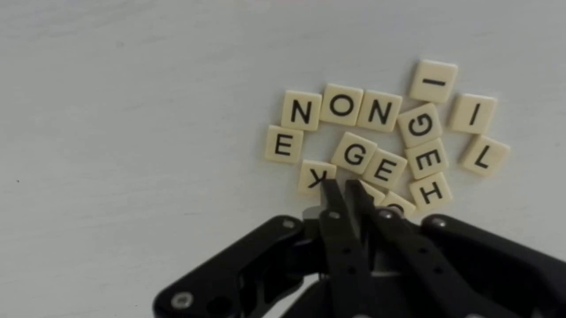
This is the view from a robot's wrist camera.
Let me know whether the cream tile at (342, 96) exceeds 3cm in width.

no

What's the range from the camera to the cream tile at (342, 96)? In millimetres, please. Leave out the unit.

160

